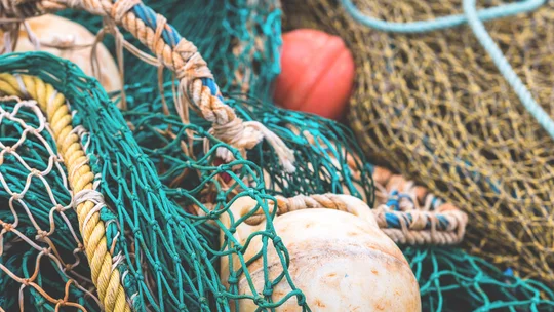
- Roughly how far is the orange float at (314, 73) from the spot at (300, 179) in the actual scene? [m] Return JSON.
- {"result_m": 0.395}
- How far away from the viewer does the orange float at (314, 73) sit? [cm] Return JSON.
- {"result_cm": 183.5}
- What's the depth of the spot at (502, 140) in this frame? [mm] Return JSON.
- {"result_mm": 1729}
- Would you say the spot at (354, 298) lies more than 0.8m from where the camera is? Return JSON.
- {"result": true}
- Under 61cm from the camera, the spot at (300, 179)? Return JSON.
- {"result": false}
